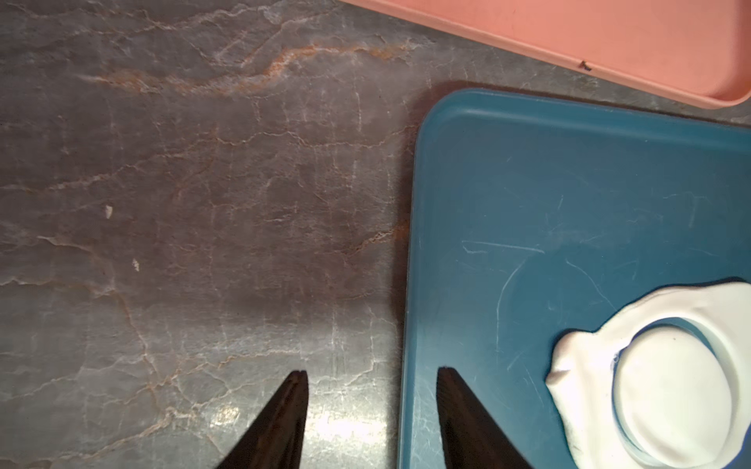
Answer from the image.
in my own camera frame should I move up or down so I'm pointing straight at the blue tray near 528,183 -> up
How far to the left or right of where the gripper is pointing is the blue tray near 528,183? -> right: 9.4 cm
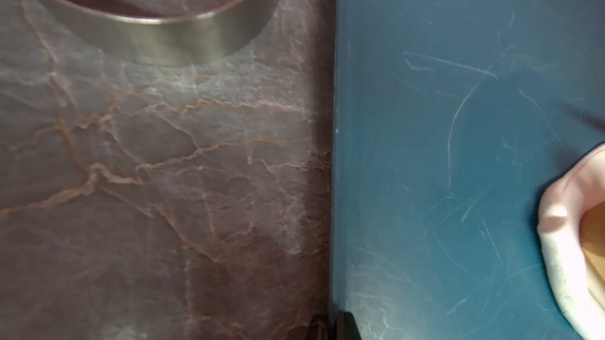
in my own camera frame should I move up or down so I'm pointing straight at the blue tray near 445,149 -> up
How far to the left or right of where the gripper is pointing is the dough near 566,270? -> right: 10.8 cm
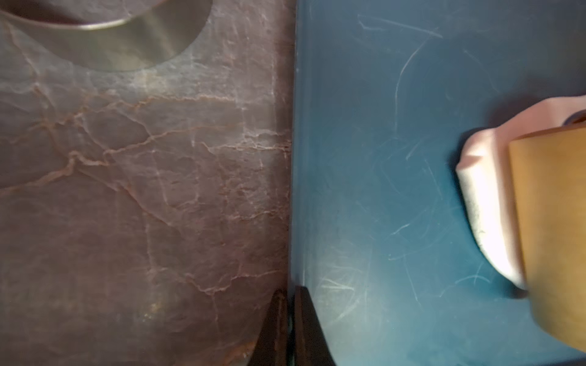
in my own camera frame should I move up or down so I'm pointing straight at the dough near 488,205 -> up
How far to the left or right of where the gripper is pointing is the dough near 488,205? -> right: 10.3 cm
